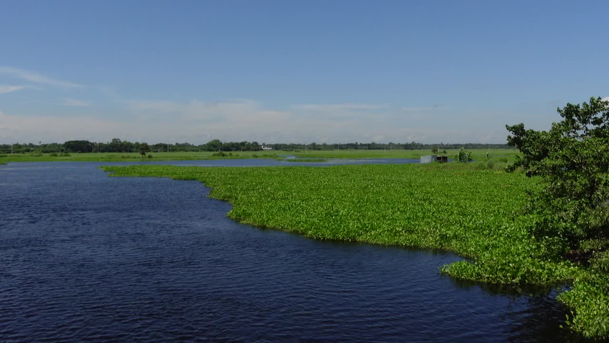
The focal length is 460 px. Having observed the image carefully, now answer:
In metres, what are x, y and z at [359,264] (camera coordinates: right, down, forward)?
(3.05, 5.14, 25.45)

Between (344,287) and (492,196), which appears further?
(492,196)

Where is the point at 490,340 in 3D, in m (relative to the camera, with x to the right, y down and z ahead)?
(6.59, 5.99, 16.25)

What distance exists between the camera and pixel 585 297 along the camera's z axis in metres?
18.1

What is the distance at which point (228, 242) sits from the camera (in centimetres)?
3114

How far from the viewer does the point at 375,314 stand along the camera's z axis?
18547mm

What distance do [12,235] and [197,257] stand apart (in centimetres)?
1657

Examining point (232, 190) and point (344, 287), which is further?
point (232, 190)

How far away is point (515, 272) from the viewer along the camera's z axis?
2192 centimetres

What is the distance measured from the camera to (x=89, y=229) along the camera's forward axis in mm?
35656

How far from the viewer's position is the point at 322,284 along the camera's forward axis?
2209cm

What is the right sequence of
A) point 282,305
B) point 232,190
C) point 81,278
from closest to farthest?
point 282,305
point 81,278
point 232,190

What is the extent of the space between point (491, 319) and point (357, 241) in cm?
1306

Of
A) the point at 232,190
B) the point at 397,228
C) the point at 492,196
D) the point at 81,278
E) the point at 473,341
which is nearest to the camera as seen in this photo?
the point at 473,341

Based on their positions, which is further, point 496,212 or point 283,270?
point 496,212

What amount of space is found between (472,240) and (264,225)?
15.9 m

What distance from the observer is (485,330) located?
17094 mm

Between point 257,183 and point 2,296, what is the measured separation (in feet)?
147

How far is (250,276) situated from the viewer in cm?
2345

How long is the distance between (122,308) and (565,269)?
20.6 metres

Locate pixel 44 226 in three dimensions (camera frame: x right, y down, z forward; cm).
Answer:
(-2125, 445, 3747)

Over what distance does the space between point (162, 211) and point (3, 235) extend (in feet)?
46.6

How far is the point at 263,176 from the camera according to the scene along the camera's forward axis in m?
78.9
